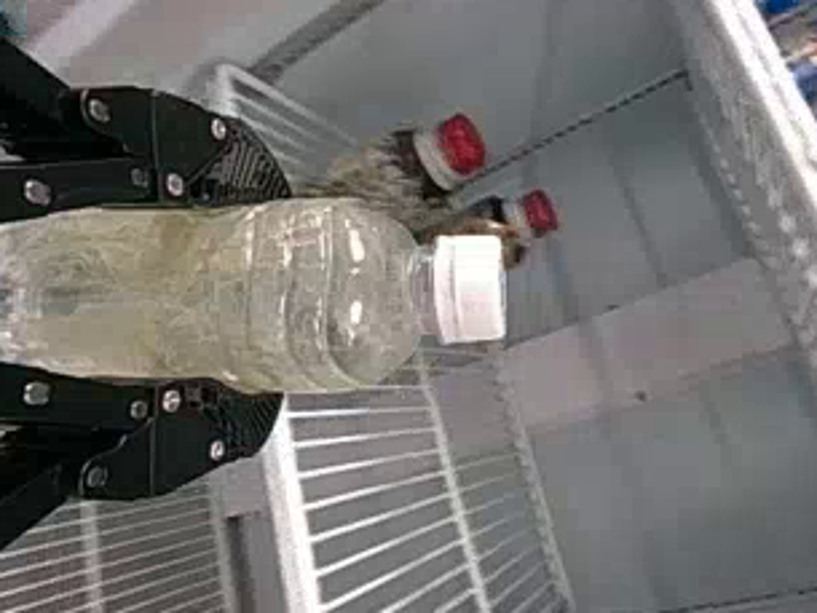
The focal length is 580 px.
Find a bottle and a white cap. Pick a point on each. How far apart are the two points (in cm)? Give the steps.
Bottle: at (274, 298), depth ≈ 14.2 cm
White cap: at (467, 255), depth ≈ 15.8 cm
Difference across the image ≈ 4.8 cm
Depth difference = 15.8 − 14.2 = 1.6 cm
Distance = √(difference across the image² + depth difference²) = √(4.8² + 1.6²) = 5.1 cm
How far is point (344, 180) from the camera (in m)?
0.374
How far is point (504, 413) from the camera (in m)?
0.606
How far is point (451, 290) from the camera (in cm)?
15.6
